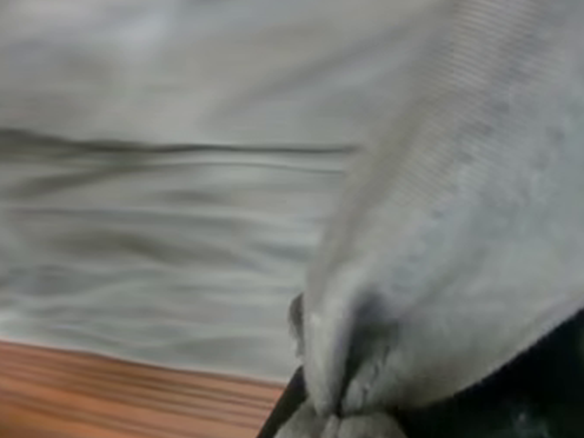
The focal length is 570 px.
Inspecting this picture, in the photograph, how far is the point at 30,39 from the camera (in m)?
0.22

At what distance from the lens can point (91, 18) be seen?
204mm

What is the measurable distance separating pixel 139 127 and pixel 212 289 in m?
0.07

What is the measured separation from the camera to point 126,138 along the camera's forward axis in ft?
0.73

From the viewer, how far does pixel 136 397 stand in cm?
29.8

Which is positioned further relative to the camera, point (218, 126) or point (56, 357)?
point (56, 357)

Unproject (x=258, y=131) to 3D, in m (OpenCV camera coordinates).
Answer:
(-0.012, -0.032, 0.202)

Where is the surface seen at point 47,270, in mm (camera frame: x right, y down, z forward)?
(-112, 23, 272)

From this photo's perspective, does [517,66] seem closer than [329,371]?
No

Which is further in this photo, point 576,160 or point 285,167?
point 285,167

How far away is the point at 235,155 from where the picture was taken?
20.9 cm

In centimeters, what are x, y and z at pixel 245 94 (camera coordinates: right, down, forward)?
(-1.6, -4.4, 19.7)

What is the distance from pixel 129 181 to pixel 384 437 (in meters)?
0.18

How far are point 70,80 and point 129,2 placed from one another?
1.69 inches

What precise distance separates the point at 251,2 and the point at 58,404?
9.90 inches

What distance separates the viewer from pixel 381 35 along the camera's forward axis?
17.1 cm

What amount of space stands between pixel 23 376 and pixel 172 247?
5.81 inches

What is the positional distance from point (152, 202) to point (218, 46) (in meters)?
0.07

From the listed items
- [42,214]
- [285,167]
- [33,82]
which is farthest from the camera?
[42,214]

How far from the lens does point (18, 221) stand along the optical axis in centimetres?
26.0

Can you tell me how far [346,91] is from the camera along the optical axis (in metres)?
0.18

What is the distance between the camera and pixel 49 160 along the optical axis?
239 millimetres

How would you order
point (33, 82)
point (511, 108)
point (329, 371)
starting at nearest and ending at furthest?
point (329, 371), point (511, 108), point (33, 82)
